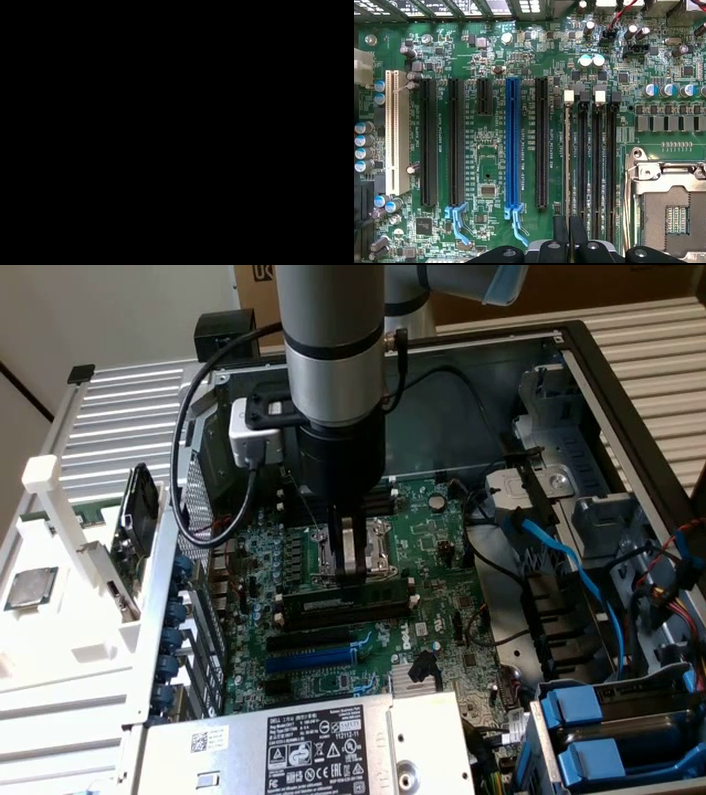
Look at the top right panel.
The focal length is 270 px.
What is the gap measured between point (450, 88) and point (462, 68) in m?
0.018

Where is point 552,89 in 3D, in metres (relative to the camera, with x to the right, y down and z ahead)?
(0.017, -0.031, 0.194)

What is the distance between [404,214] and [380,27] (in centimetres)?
14.0

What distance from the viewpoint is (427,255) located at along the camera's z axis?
20.7 cm

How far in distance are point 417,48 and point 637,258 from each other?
193 millimetres

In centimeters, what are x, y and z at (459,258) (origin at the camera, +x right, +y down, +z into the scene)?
(-5.1, 9.3, 20.4)

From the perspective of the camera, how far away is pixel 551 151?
7.68 inches

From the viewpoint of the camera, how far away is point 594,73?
0.191m

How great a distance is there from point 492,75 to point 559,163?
80 millimetres

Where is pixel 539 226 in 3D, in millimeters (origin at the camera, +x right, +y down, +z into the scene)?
(8, 69, 198)

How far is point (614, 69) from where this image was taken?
18.9 cm

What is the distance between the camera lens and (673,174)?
0.184 meters

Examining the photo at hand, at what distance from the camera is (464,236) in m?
0.188

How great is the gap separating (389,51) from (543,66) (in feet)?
0.373

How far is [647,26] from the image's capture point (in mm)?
186

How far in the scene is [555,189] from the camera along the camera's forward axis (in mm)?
196

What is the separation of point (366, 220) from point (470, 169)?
0.079 metres

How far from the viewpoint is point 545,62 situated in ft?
0.635
